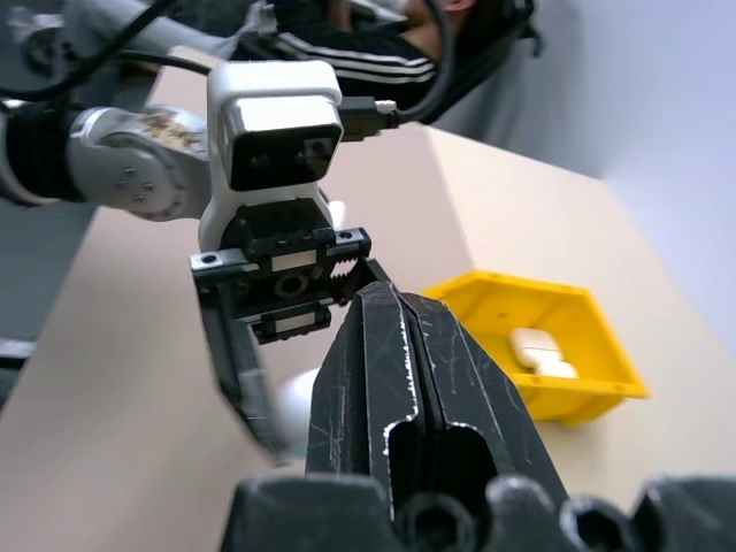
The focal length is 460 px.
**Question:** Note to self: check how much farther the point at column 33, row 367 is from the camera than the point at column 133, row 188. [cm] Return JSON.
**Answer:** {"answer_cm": 4.3}

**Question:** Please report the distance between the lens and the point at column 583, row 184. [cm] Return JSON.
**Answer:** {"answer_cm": 80.6}

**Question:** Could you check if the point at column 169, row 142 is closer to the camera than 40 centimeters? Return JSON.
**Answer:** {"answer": true}

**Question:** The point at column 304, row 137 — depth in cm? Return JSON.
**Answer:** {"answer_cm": 15.6}

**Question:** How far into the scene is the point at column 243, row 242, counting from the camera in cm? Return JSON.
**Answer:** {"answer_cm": 18.1}

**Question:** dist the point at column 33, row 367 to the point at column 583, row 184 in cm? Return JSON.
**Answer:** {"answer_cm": 82.8}

